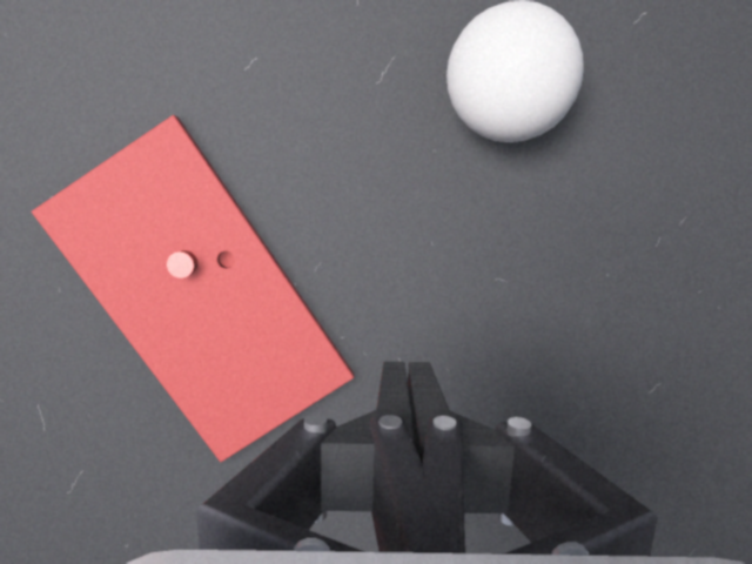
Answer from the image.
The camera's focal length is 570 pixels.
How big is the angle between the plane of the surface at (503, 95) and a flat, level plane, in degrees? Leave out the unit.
36
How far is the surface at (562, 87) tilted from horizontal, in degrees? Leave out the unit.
36
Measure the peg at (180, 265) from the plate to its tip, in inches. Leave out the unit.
0.3
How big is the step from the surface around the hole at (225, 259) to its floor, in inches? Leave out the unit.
0.2
